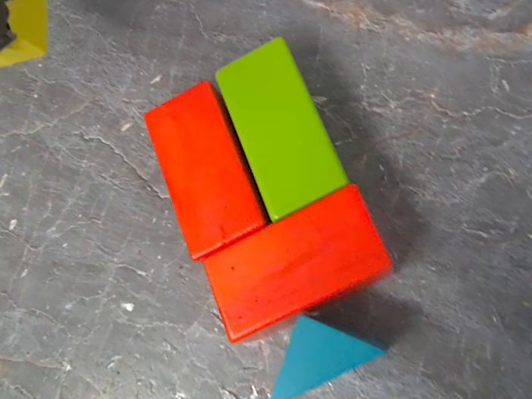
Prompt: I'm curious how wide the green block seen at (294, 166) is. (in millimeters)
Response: Looks like 30 mm.

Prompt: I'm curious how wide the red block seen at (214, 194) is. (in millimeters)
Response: Looks like 30 mm.

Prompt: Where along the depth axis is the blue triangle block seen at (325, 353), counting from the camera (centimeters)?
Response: Somewhere near 16.5 cm.

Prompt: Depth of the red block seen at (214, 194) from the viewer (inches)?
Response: Around 7.3 in.

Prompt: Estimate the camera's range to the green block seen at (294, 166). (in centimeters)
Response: Maybe 18.2 cm.

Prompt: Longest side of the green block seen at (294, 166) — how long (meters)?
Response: Estimated 0.060 m.

